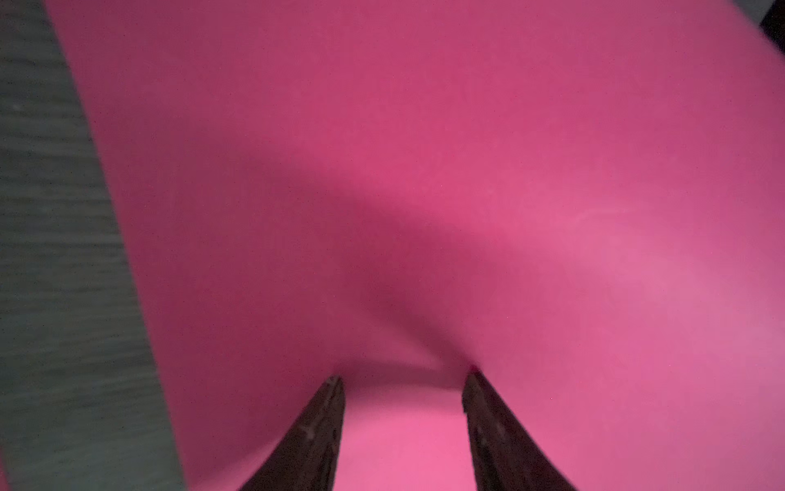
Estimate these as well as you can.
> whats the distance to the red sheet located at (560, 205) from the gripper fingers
76 millimeters
